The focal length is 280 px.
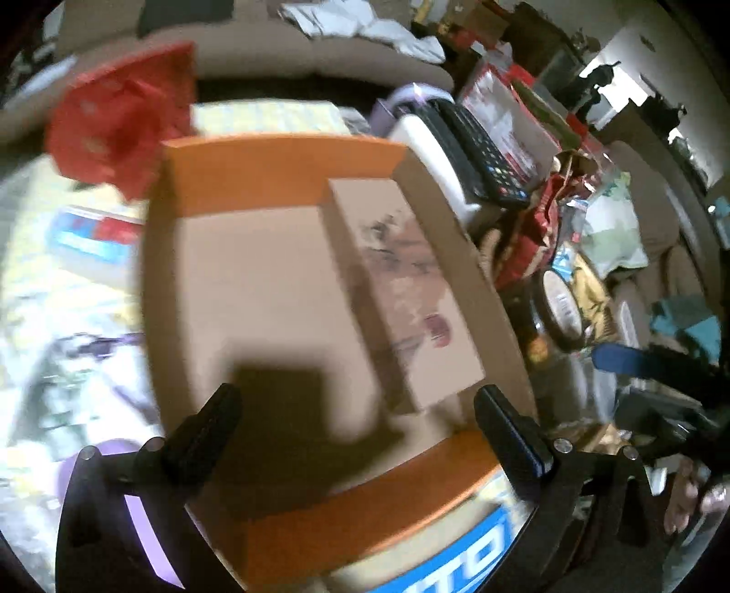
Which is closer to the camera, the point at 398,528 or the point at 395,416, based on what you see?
the point at 398,528

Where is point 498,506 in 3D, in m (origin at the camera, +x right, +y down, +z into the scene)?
(0.159, 0.231, 0.229)

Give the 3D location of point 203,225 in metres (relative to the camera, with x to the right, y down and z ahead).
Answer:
(-0.152, -0.076, 0.237)

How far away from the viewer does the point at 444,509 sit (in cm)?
14.2

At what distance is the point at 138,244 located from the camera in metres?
0.136

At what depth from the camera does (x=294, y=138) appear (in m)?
0.195

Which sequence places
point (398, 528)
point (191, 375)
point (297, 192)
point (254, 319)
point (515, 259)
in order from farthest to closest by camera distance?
point (515, 259)
point (297, 192)
point (254, 319)
point (191, 375)
point (398, 528)

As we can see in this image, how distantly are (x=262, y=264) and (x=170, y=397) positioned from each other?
144mm

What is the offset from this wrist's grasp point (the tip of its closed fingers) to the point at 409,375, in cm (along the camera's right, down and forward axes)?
(3.7, 1.9, 7.1)

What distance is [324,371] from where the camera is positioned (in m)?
0.231

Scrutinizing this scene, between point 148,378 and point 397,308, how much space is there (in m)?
0.183

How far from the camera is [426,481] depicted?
183 millimetres

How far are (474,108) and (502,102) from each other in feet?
0.179

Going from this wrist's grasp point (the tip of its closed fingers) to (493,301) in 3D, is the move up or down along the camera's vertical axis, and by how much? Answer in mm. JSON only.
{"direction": "up", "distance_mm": 36}

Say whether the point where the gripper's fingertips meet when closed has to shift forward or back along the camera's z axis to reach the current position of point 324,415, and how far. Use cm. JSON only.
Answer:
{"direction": "forward", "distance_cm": 8.6}

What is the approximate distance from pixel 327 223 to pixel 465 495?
266 mm

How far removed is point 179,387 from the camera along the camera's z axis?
16.3 centimetres

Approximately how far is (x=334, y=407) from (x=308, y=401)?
22 millimetres

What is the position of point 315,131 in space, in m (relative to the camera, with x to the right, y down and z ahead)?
(-0.065, -0.253, 0.356)

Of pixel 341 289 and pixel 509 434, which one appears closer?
pixel 509 434

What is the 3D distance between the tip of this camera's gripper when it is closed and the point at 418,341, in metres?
0.097

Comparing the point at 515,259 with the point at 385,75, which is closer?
the point at 515,259

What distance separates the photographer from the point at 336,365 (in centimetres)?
23.7

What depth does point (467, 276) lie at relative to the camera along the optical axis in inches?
8.97

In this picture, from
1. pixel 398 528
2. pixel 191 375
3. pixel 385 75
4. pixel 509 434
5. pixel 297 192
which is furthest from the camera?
pixel 385 75

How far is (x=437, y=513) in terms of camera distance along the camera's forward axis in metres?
0.139

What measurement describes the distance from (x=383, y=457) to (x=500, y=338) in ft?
0.462
